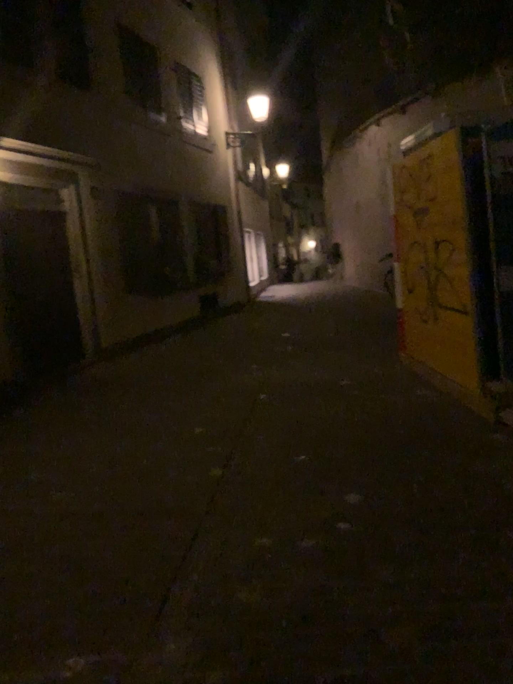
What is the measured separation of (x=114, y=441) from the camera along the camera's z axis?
482cm

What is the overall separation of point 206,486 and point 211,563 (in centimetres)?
97

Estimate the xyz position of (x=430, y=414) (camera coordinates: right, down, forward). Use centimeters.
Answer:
(141, 64, 465)

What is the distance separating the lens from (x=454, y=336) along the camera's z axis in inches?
193

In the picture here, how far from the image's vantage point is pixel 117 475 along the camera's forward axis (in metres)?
4.06

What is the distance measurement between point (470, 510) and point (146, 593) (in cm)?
168

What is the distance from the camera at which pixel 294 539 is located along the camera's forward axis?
295cm

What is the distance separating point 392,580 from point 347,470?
1283 mm

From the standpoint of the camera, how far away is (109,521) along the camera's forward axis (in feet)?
11.1

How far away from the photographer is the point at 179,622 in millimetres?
2400

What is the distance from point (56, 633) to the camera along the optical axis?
241 centimetres

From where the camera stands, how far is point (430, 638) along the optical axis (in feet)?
6.93

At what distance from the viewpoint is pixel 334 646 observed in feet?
6.98

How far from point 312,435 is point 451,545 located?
1.93m

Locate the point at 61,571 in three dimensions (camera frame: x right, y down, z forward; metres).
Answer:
(-0.97, 1.19, 2.88)

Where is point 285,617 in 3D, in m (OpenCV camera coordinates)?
(0.12, 1.15, 2.34)

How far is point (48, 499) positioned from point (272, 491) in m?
1.47
